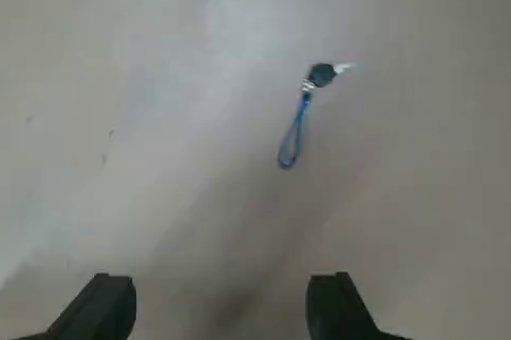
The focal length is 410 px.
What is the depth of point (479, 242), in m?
0.534
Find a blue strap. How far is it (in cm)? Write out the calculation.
Pixel: (289, 150)
Endpoints: (283, 168), (308, 92)
Apparent span = √((308 − 283)² + (168 − 92)²) = 80 px
Actual span ≈ 9.9 cm
Distance from the camera = focal length × actual span ÷ apparent span = 410 × 9.9 ÷ 80 = 50.7 cm
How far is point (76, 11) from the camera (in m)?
0.481
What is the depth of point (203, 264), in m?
0.535
